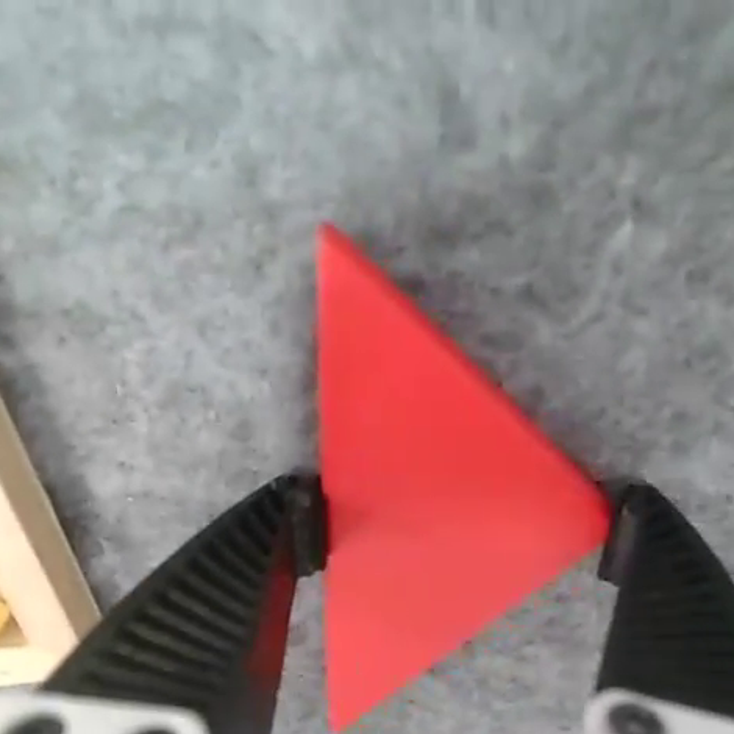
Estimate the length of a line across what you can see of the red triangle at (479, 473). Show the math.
True span ≈ 4.0 cm
Edge pixels: (324, 478), (578, 471)
Span in the image = √((578 − 324)² + (478 − 471)²) = 254 px
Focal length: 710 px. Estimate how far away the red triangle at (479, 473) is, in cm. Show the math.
Depth = focal length × true span ÷ span in the image = 710 × 4.0 ÷ 254 = 11.2 cm
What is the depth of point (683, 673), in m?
0.08
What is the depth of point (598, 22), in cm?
8.9
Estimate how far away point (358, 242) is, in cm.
10.3
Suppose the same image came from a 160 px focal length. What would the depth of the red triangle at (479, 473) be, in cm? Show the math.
Depth = focal length × true span ÷ span in the image = 160 × 4.0 ÷ 254 = 2.5 cm
